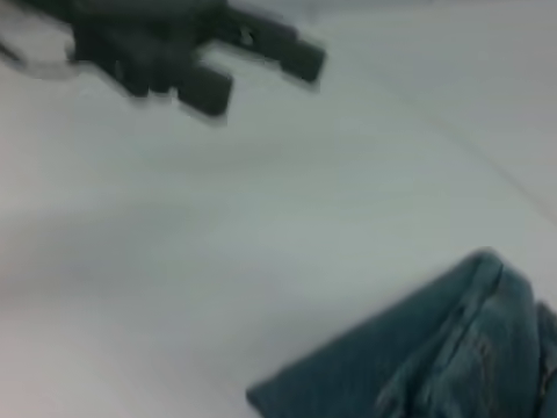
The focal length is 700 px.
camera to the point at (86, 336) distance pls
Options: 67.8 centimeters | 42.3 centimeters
42.3 centimeters
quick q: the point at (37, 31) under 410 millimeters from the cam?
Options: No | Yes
No
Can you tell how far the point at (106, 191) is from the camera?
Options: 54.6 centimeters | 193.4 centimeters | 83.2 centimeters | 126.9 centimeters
54.6 centimeters
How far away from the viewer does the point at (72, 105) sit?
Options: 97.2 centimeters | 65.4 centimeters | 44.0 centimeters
65.4 centimeters
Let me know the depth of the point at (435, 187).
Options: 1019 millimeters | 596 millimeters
596 millimeters
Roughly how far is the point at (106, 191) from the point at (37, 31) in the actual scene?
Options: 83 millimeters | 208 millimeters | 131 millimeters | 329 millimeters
329 millimeters
